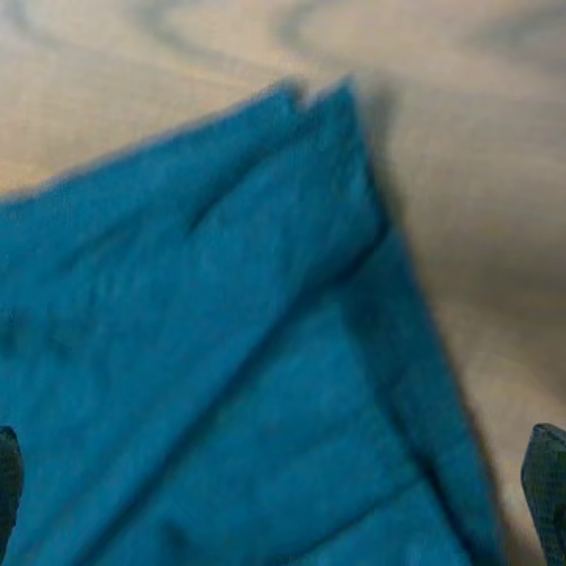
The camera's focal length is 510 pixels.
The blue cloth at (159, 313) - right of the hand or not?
No
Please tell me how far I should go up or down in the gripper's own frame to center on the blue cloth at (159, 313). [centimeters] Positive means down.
4.3
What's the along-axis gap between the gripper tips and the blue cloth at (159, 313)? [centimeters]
14.0
